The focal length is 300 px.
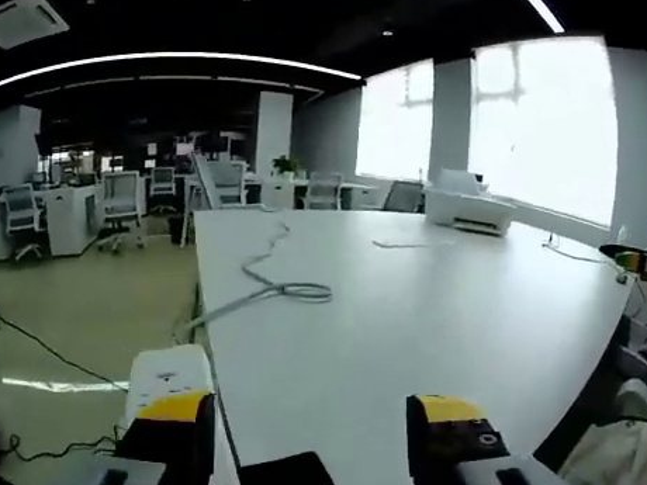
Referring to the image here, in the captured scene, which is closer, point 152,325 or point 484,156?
point 152,325

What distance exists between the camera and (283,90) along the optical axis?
5437mm

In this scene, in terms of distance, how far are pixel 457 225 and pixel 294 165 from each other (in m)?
2.963

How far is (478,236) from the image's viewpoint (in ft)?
3.711

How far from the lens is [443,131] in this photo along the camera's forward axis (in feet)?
10.802

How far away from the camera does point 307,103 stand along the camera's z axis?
6138 mm

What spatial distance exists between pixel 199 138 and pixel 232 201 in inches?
117.29

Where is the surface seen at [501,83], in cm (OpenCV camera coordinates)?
(200.6, -179.7, 251.3)

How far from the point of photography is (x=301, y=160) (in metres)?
6.469

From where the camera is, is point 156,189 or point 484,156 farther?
point 156,189

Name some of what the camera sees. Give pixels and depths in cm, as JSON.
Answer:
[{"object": "table", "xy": [428, 331], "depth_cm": 34.6}]

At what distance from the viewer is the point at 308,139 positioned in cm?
621.4

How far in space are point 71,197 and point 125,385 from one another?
2.508m

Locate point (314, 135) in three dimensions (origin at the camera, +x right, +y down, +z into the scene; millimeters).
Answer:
(-172, -2284, 6036)

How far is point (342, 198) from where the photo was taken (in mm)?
3851

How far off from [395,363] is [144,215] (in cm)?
528.8

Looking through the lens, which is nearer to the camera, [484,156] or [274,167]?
[484,156]

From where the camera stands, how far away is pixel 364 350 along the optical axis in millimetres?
297
